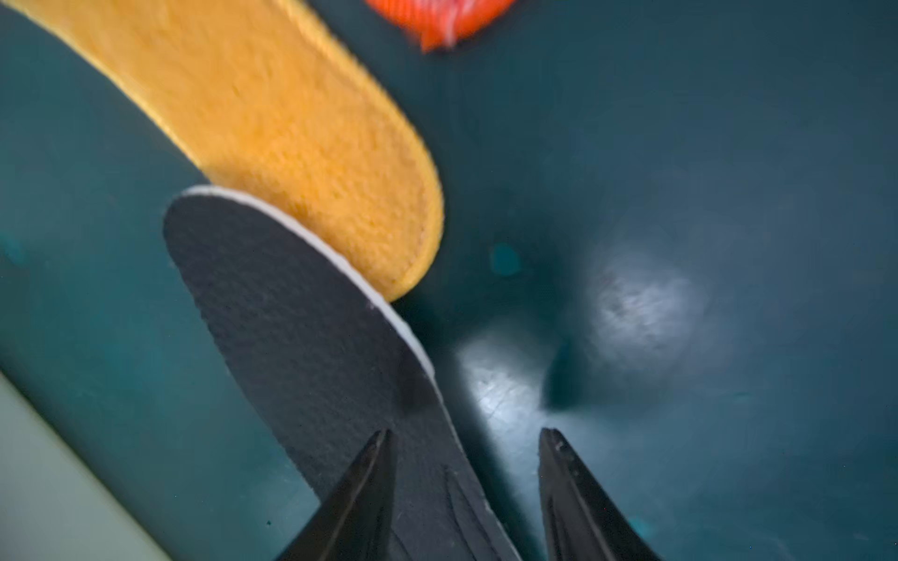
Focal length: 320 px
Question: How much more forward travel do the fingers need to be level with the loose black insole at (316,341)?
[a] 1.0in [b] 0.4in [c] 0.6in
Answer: [a] 1.0in

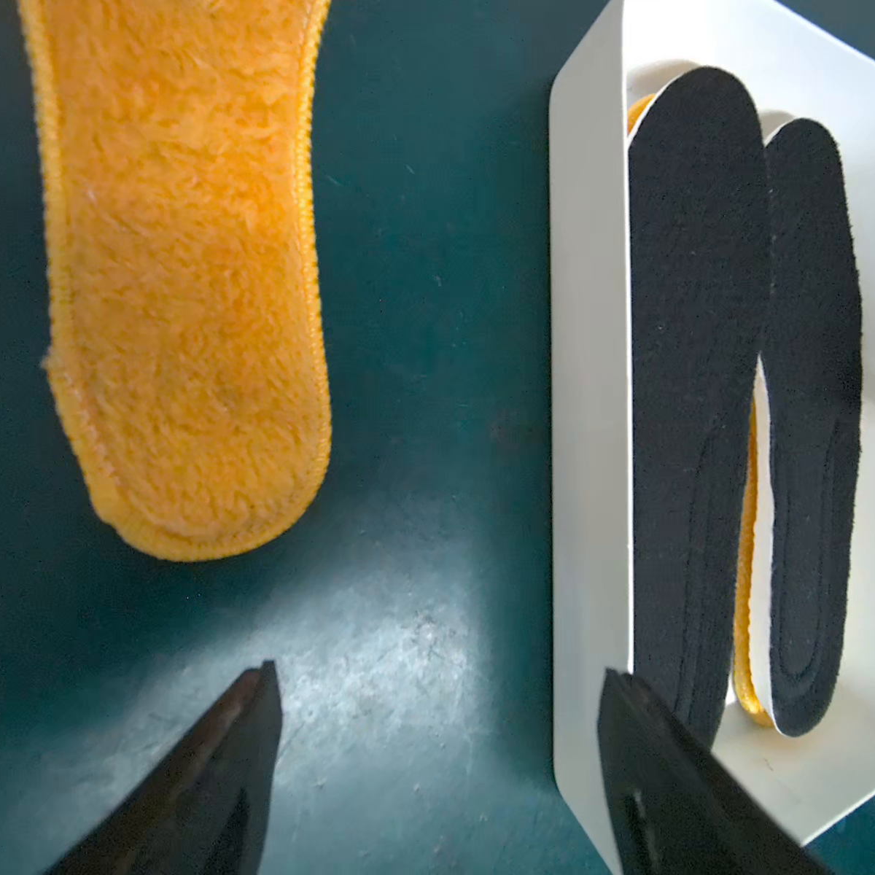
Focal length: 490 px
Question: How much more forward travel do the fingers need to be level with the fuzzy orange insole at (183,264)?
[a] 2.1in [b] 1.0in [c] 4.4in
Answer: [a] 2.1in

